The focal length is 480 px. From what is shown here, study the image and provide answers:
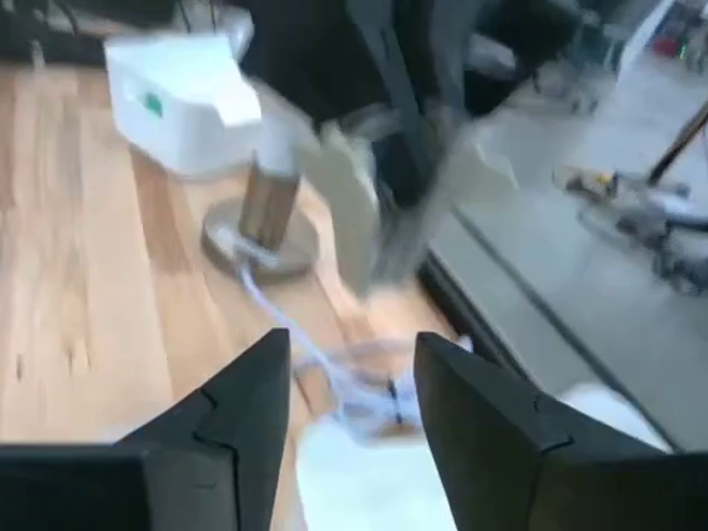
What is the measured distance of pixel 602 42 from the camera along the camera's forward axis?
4.652 m

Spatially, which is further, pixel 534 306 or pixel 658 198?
pixel 658 198

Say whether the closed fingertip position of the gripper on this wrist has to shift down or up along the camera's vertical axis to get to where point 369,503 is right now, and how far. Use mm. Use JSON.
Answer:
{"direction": "down", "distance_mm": 87}

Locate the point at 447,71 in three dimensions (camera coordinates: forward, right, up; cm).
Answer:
(15.3, 2.9, 6.1)

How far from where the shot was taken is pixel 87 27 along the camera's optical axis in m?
0.604

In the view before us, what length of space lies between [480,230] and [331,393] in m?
2.208

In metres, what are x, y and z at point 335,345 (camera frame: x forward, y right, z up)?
(0.346, -0.014, -0.058)

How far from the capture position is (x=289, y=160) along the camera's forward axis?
34.3 centimetres

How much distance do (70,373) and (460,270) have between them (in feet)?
6.332

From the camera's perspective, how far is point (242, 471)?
61 mm

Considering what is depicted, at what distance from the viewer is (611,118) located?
457.3 centimetres

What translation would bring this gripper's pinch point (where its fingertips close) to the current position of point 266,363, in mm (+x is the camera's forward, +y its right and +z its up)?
(-27, -16, 2)

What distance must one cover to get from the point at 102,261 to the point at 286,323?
0.467ft

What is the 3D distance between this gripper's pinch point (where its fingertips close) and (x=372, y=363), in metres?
0.240

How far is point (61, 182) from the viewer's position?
1.265 feet

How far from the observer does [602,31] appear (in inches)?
181.91

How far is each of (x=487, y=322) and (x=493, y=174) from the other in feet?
0.899

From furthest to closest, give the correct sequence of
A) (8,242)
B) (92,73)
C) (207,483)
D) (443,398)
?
(92,73) → (8,242) → (443,398) → (207,483)

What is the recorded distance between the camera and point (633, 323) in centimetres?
219.5

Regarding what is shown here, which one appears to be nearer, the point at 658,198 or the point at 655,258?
the point at 655,258

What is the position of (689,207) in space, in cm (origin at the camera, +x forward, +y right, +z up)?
(306.4, 199.9, 34.8)

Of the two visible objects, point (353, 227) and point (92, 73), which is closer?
point (353, 227)

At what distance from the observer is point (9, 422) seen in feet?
0.759

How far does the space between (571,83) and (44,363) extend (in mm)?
5286

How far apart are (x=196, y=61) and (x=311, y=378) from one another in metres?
0.388

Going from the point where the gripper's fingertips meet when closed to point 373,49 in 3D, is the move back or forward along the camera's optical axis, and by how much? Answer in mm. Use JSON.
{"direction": "forward", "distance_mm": 27}

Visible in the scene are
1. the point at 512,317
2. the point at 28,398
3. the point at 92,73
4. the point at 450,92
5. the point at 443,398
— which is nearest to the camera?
the point at 443,398
